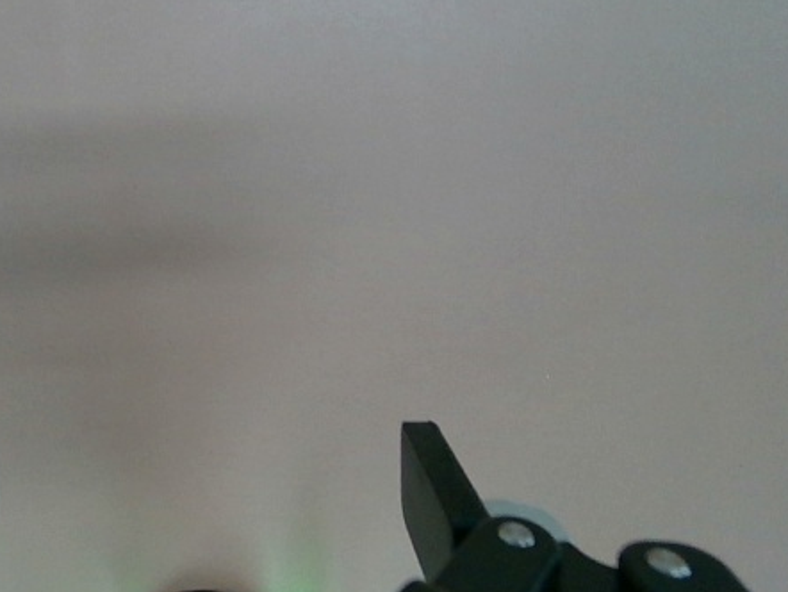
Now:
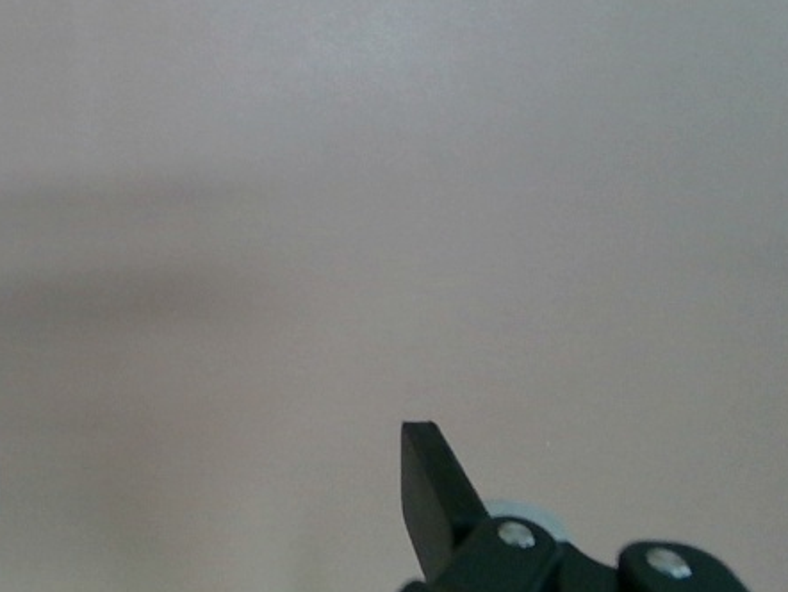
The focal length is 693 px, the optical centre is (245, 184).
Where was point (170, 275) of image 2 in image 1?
[163, 213]
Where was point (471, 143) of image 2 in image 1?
[476, 73]
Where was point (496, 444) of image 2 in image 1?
[497, 382]
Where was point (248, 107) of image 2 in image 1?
[242, 37]
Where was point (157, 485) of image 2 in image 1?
[155, 424]
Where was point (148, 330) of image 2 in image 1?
[142, 269]
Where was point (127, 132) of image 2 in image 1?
[115, 65]
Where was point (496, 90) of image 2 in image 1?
[504, 15]
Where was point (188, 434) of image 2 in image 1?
[184, 373]
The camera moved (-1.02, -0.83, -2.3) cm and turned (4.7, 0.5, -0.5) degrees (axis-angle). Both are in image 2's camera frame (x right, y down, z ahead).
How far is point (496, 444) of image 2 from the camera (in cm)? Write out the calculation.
Match in image 1: (497, 382)
Lens distortion: small
Corrected for the turn = (497, 382) rotated by (-4.7, -0.5, 0.5) degrees = (495, 447)
Disparity in y = 447 - 444 = 3 px, too small to triangulate
Depth ≈ 64.5 cm
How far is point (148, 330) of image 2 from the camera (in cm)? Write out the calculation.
Match in image 1: (142, 269)
Lens distortion: small
Corrected for the turn = (142, 269) rotated by (-4.7, -0.5, 0.5) degrees = (133, 327)
Disparity in x = 133 - 148 = -15 px
Pixels from centre = 133 - 245 = -112 px
Depth = (focal length · move right - pixels from centre · move ahead) / disparity = (693 · (-1.02) - (-112) · (-2.3)) / (-15) = (-706.86 - 257.6) / (-15) = -964.46 / (-15) = 64.3 cm
